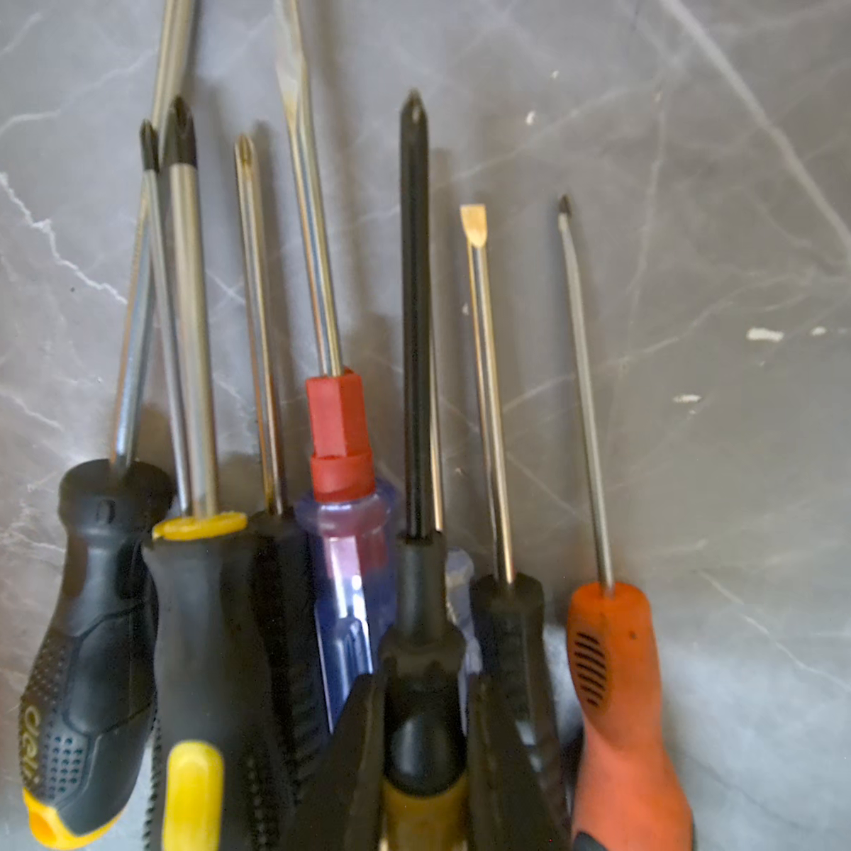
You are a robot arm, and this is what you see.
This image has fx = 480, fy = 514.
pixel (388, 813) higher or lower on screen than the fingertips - lower
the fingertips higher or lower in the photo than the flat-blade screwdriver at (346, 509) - lower
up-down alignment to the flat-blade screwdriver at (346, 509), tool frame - 3 cm up
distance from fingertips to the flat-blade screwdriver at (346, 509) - 4 cm
